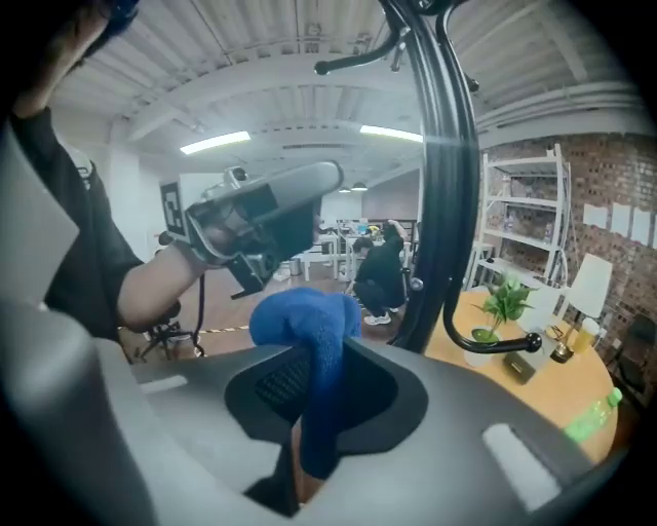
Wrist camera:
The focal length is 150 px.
- pixel (389, 314) camera range: 69.6 inches
- camera-nearest of the cloth near (307, 330) and pixel (255, 133): the cloth near (307, 330)
- estimated depth of pixel (300, 132): 106.9 inches
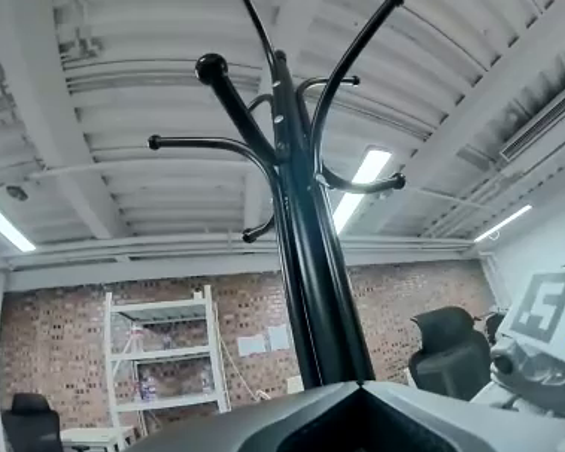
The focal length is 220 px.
- the pole near (315, 282) camera range: 6.2 inches
- camera-nearest of pixel (355, 96) and pixel (158, 284): pixel (355, 96)
- estimated depth of pixel (474, 139): 77.5 inches
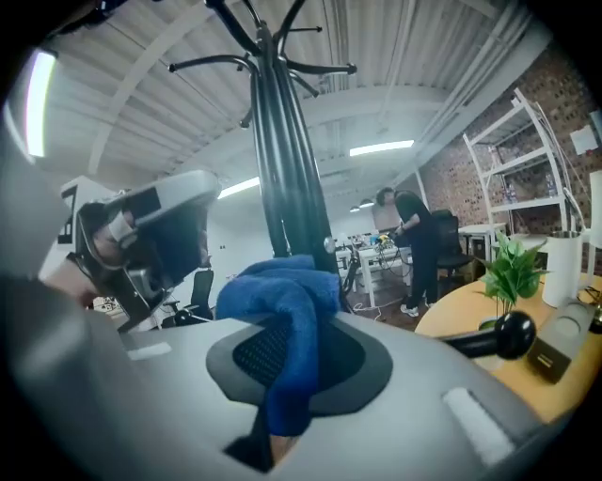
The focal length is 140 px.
- pixel (245, 156) camera range: 96.0 inches
- camera-nearest of pixel (367, 124) and pixel (409, 163): pixel (367, 124)
- estimated depth of pixel (205, 180): 4.1 inches
